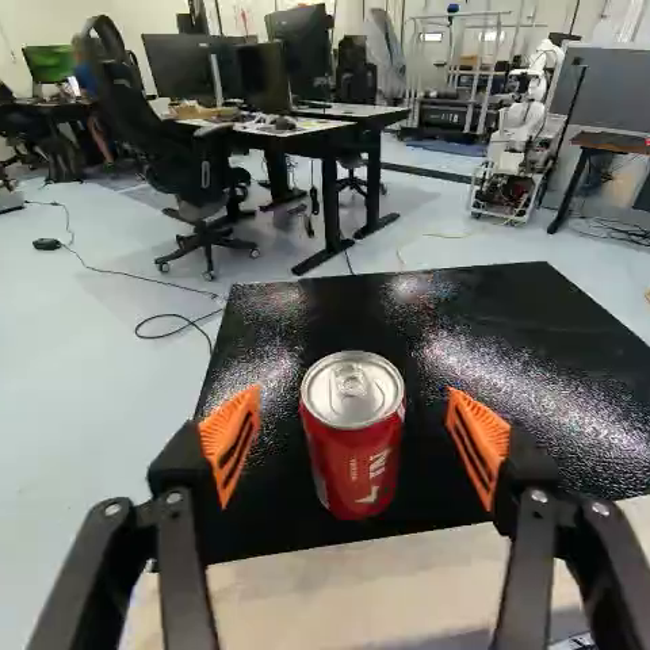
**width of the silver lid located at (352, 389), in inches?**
About 2.1 in

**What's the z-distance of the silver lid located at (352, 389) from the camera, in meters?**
About 0.167 m

